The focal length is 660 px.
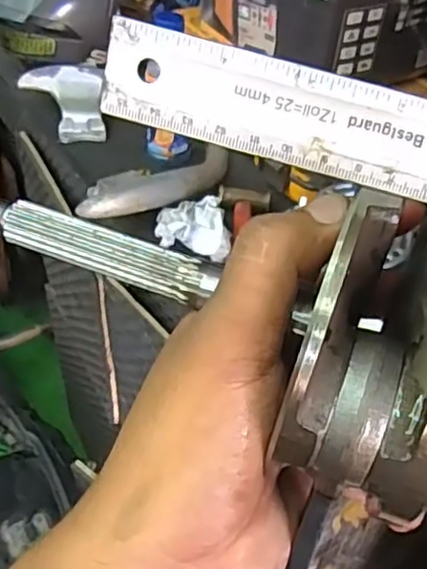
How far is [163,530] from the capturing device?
191 mm

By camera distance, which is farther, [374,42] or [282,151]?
[374,42]

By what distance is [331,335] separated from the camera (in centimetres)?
18.0

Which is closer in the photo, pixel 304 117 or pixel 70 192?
pixel 304 117

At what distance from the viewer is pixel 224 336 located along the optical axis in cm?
19.0

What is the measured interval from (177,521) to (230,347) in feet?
0.170

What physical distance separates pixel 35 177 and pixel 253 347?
0.967 metres

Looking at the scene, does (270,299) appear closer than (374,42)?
Yes

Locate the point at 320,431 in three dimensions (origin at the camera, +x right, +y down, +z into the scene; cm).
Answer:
(2.8, 3.9, 17.4)

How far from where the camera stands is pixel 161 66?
188mm

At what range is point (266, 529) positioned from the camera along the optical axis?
0.209 metres

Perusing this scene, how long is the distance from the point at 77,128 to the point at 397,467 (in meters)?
0.950

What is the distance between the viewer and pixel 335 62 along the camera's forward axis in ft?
2.765

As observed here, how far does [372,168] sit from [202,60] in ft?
0.186

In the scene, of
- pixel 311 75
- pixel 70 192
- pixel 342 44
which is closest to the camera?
pixel 311 75

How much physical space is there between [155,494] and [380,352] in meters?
0.075

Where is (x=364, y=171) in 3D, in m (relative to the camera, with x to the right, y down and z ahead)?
(0.043, -0.032, 0.186)

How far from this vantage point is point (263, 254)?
0.618 ft

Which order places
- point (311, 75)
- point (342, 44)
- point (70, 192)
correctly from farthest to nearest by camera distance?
point (70, 192) > point (342, 44) > point (311, 75)

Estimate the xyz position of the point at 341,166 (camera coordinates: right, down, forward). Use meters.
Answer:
(0.037, -0.034, 0.188)

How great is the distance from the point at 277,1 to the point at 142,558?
0.813m

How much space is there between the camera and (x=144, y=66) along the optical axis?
18.9 cm

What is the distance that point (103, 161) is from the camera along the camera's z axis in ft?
3.442
